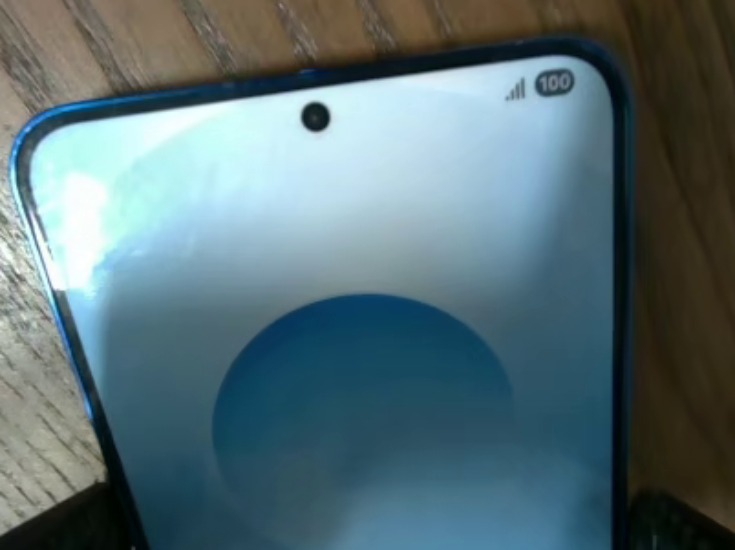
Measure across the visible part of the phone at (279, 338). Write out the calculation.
Actual size ≈ 8.2 cm
Endpoints: (64, 338), (628, 338)
Apparent size = 628 − 64 = 564 px
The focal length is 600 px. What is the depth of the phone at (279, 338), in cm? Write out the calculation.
Distance = focal length × actual size / apparent size = 600 × 8.2 / 564 = 8.7 cm
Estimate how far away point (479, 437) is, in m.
0.091
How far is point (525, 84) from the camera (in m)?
0.075
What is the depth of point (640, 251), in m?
0.088
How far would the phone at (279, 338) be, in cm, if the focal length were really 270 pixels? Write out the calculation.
Distance = focal length × actual size / apparent size = 270 × 8.2 / 564 = 3.9 cm
